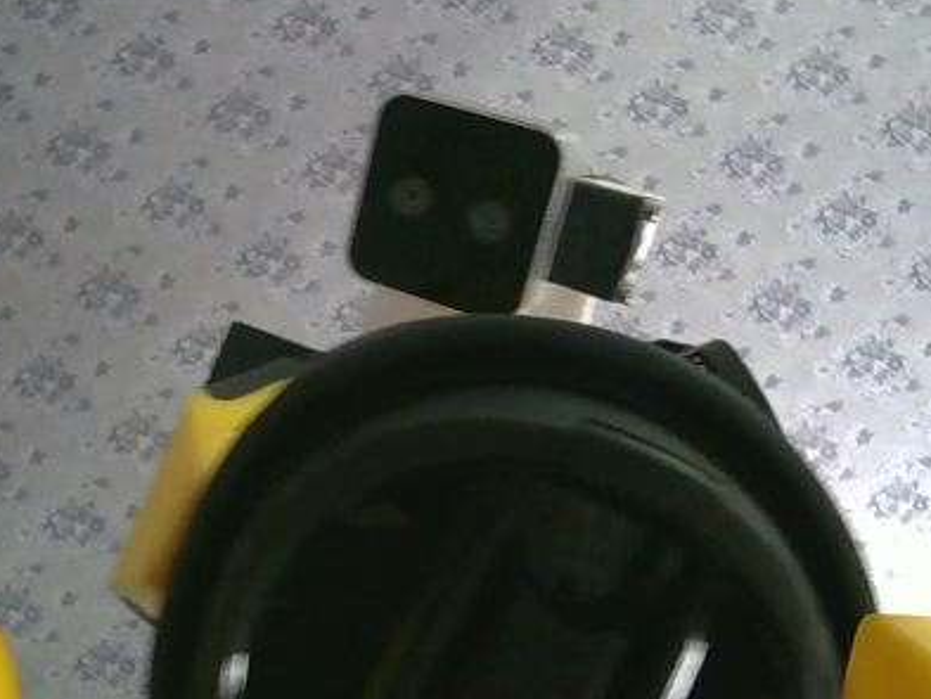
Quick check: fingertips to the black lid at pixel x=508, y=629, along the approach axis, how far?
0.5 cm
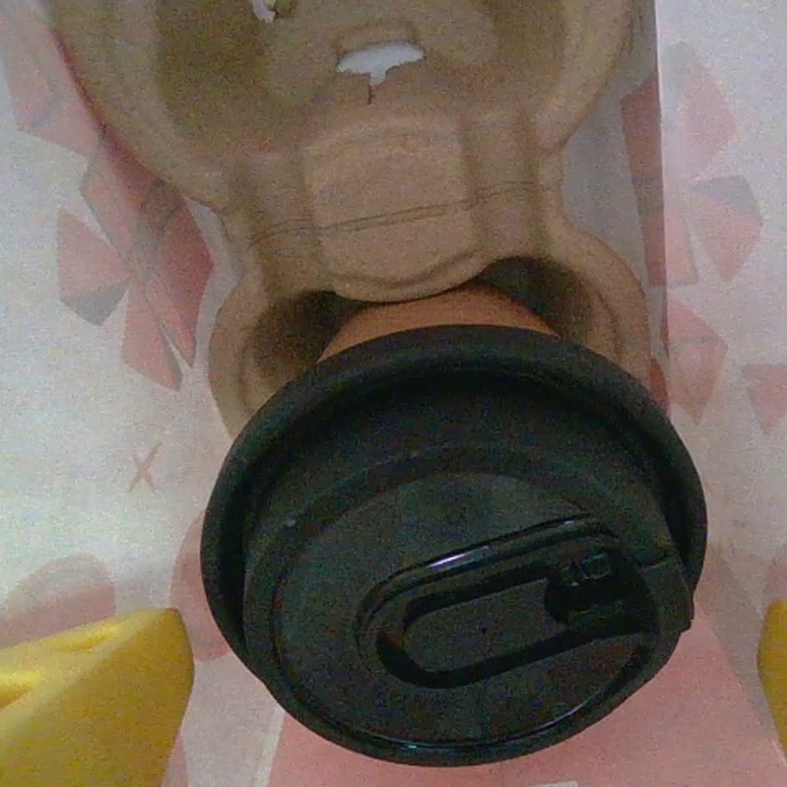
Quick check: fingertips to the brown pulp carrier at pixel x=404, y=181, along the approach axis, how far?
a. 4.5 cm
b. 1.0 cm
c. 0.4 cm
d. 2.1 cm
a. 4.5 cm
